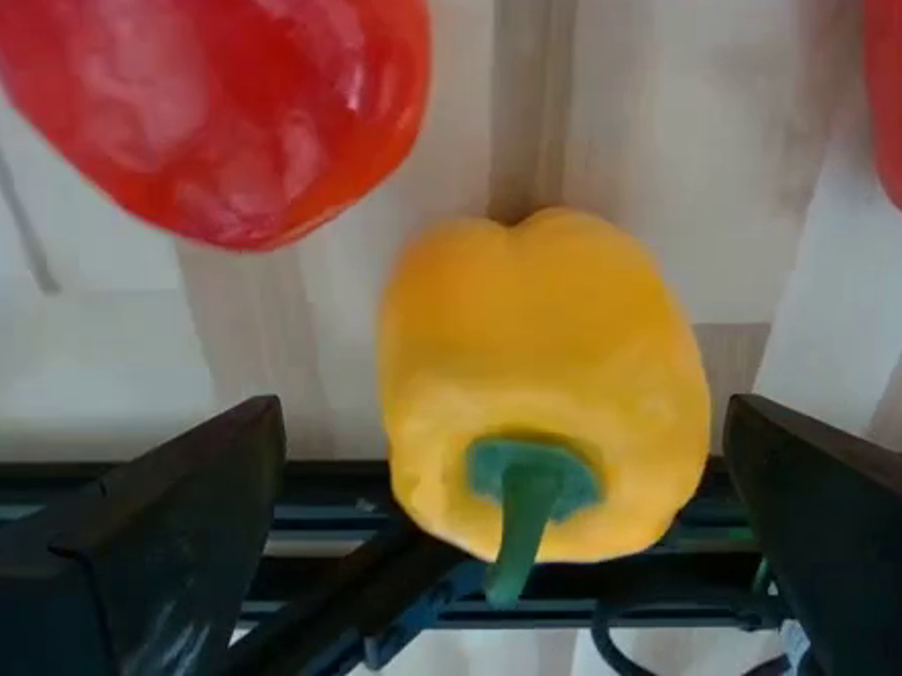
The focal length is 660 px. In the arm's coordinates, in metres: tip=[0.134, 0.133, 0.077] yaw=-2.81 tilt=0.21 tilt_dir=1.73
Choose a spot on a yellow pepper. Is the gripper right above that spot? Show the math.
Yellow pepper: pixel (543, 368)
Going straight down, the gripper lands at: (508, 392)
Gap right in the image ≈ 0.006 m
Gap up in the image ≈ 0.004 m
Image right, in the arm's axes = (cos(yaw), sin(yaw)) = (cos(-2.81), sin(-2.81)) = (-0.946, -0.326)
Image up, in the arm's axes = (-sin(yaw), cos(yaw)) = (0.326, -0.946)
Move = gap right × image right + gap up × image up = 0.006 × (-0.946, -0.326) + 0.004 × (0.326, -0.946) = (-0.004, -0.006) m
New position = tip + move = (0.134, 0.133) + (-0.004, -0.006) = (0.130, 0.127) m
Length of the move = √((-0.004)² + (-0.006)²) = 0.007 m
Lined up (within 0.02 m)? 0.007 < 0.02, so yes
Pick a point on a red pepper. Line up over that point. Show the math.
Red pepper: pixel (214, 65)
Going straight down, the gripper lands at: (508, 392)
Gap right in the image ≈ -0.049 m
Gap up in the image ≈ 0.052 m
Image right, in the arm's axes = (cos(yaw), sin(yaw)) = (cos(-2.81), sin(-2.81)) = (-0.946, -0.326)
Image up, in the arm's axes = (-sin(yaw), cos(yaw)) = (0.326, -0.946)
Move = gap right × image right + gap up × image up = -0.049 × (-0.946, -0.326) + 0.052 × (0.326, -0.946) = (0.063, -0.033) m
New position = tip + move = (0.134, 0.133) + (0.063, -0.033) = (0.197, 0.100) m
Length of the move = √(0.063² + (-0.033)²) = 0.071 m
Lined up already (within 0.02 m)? 0.071 ≥ 0.02, so no
